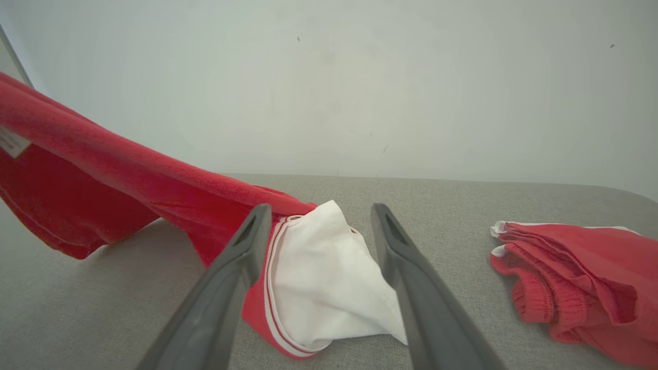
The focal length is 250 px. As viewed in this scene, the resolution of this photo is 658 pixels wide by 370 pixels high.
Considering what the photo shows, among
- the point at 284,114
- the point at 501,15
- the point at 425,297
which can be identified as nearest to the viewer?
the point at 425,297

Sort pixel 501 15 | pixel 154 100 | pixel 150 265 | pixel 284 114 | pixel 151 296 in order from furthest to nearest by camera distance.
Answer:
pixel 154 100
pixel 284 114
pixel 501 15
pixel 150 265
pixel 151 296

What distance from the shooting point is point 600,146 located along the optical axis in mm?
450

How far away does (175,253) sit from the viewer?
0.298 meters

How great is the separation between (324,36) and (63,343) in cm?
57.4

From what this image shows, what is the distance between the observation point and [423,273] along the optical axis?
7.3 cm

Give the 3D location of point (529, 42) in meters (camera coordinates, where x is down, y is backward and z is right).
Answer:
(-0.241, -0.412, 0.344)

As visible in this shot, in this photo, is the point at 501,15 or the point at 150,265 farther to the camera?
the point at 501,15

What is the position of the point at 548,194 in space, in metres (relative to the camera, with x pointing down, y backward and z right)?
(0.016, -0.357, 0.323)

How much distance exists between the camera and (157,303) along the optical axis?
24.2 cm

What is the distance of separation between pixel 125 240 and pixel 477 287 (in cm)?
42.2

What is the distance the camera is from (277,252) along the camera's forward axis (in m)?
0.195

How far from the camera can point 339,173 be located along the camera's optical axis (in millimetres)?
627

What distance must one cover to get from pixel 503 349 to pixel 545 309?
0.138 feet

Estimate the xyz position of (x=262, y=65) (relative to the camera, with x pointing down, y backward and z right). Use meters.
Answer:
(-0.263, -0.553, -0.144)

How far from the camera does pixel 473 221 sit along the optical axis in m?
0.306

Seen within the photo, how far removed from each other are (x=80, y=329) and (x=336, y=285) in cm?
25.7

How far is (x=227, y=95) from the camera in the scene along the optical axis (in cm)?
60.8

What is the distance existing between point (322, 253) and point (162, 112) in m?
0.711

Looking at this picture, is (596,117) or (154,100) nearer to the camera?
(596,117)

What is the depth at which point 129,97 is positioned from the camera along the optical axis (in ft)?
2.266

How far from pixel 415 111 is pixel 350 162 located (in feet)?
0.595
